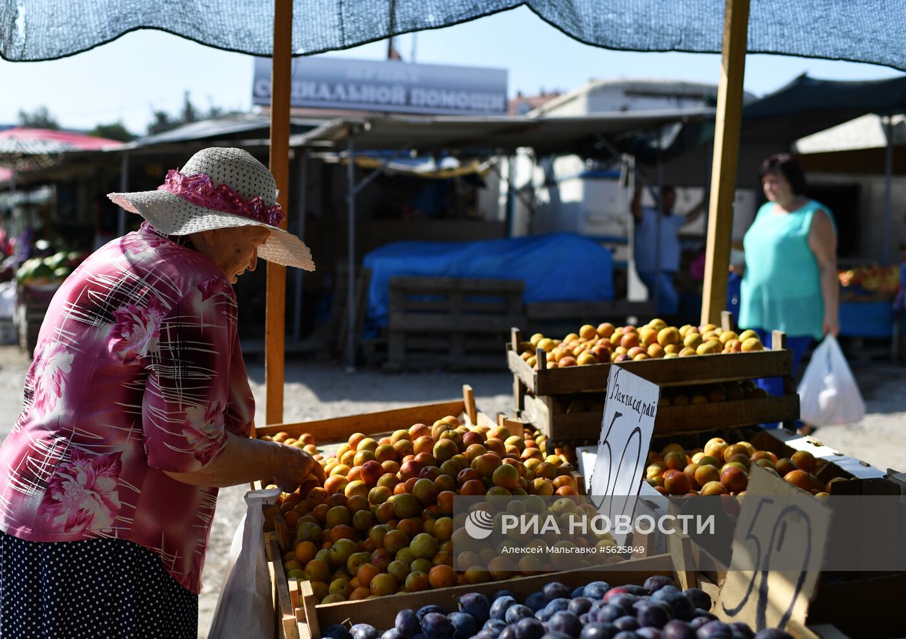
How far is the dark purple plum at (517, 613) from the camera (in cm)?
161.9
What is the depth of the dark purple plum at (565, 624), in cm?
148.1
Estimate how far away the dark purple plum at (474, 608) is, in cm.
172.4
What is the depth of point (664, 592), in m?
1.565
